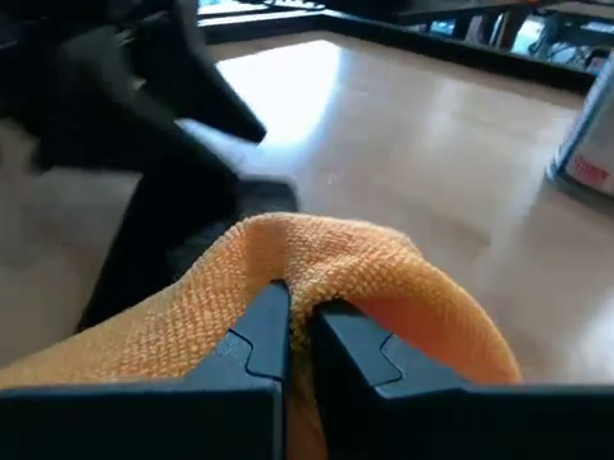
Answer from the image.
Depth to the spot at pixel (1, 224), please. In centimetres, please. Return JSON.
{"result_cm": 15.1}

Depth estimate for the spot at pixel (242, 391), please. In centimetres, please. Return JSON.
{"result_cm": 3.4}

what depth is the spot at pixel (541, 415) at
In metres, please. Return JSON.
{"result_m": 0.038}

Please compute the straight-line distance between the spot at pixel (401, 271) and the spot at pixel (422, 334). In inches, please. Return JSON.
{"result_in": 0.6}

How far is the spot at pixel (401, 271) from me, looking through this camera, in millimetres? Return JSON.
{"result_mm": 97}

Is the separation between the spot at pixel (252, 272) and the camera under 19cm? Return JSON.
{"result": true}

